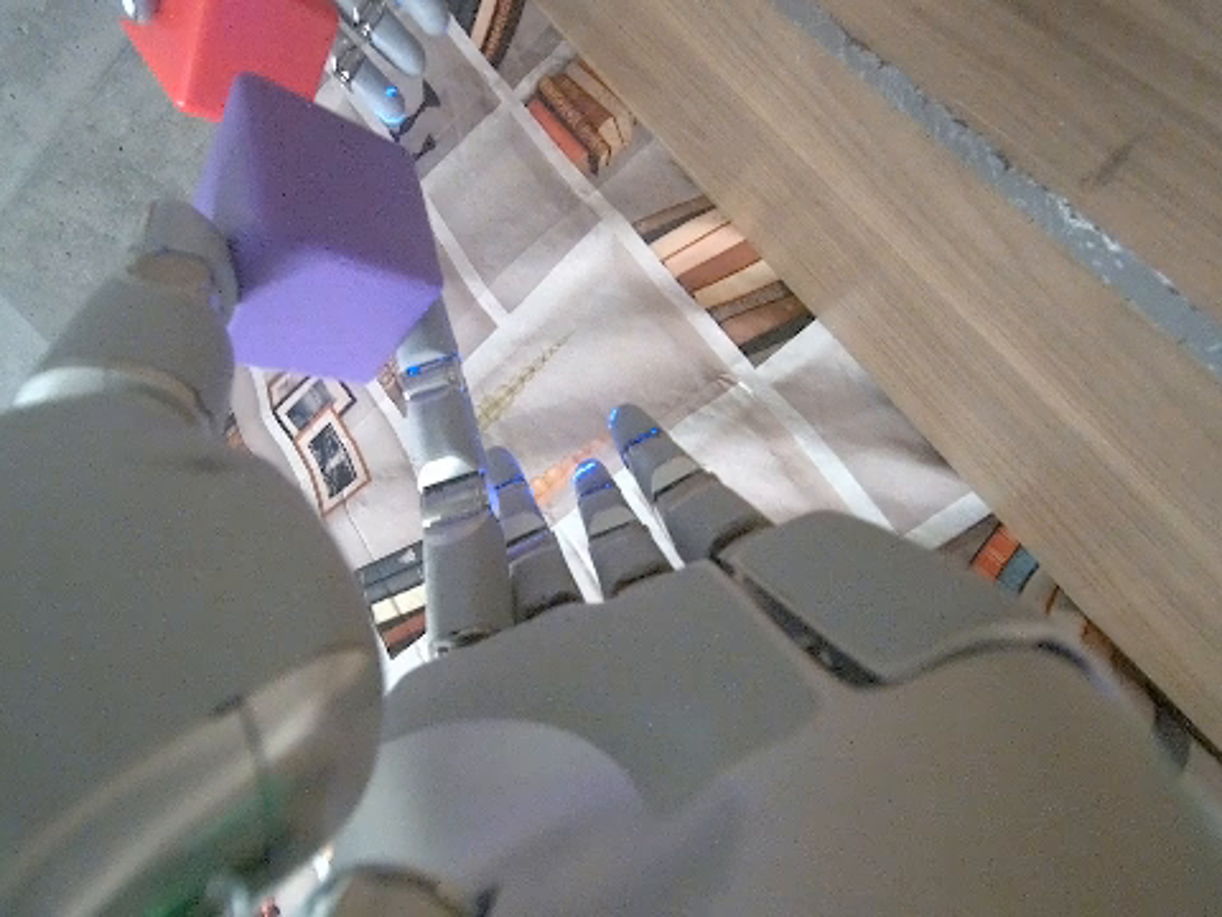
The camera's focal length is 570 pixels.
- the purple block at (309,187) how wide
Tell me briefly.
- 44 millimeters, roughly.
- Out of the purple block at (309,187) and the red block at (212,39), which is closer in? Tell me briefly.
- The purple block is the nearer one.
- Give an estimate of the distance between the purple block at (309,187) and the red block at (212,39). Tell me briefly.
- Straight line: 82 millimeters.
